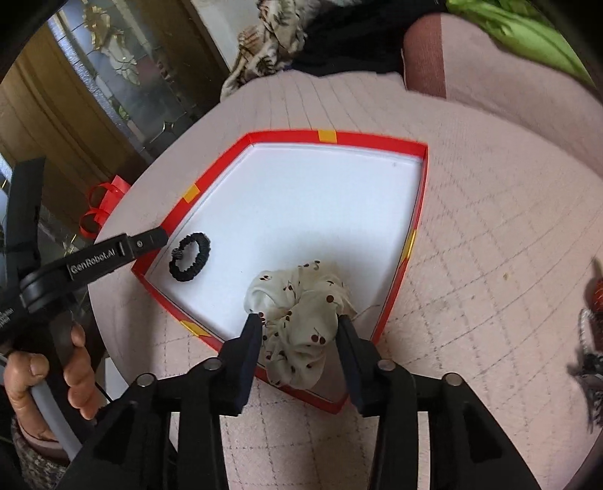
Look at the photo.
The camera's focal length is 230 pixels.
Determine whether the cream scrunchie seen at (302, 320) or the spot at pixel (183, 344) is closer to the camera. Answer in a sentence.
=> Comparing the cream scrunchie seen at (302, 320) with the spot at pixel (183, 344), the nearer to the camera is the cream scrunchie seen at (302, 320).
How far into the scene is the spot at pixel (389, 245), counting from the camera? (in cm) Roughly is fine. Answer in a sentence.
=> From the viewpoint of this photo, the spot at pixel (389, 245) is 18 centimeters away.
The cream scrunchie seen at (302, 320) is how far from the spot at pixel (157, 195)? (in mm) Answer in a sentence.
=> As the crow flies, the spot at pixel (157, 195) to the cream scrunchie seen at (302, 320) is 389 millimeters.
